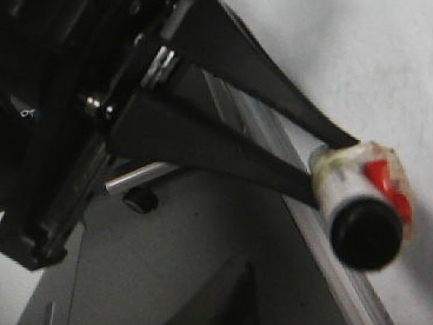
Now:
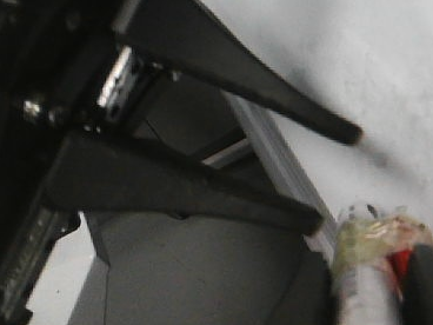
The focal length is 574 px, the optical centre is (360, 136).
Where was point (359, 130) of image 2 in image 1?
moved
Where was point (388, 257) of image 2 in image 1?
on the gripper
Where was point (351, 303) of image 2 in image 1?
moved
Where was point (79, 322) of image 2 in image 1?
[51, 278]
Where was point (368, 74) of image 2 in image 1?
[355, 51]
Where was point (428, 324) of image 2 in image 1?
on the gripper
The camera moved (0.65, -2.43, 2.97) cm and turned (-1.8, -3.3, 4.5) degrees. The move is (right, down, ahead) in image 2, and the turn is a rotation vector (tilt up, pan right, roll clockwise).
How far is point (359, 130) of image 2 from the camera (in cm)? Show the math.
Match in image 1: it moved, so can't triangulate
Depth by eye: about 17.3 cm
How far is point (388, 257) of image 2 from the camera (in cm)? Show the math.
Match in image 1: it moves with the camera, so can't triangulate
Depth by eye: about 10.9 cm
